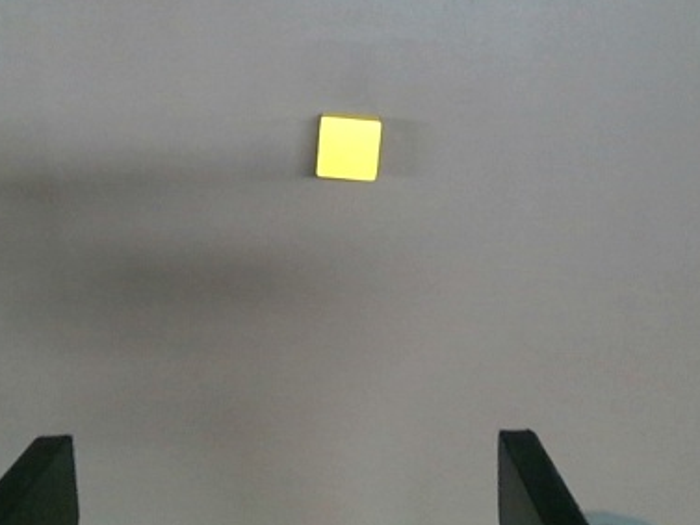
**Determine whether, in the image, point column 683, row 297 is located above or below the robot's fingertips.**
Above.

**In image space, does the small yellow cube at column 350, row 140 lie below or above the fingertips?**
Above.

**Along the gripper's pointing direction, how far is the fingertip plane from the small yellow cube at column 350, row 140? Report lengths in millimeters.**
Roughly 424 millimeters.

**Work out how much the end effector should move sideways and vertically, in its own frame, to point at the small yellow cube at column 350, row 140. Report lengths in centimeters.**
2.7 centimeters to the right and 4.7 centimeters up.

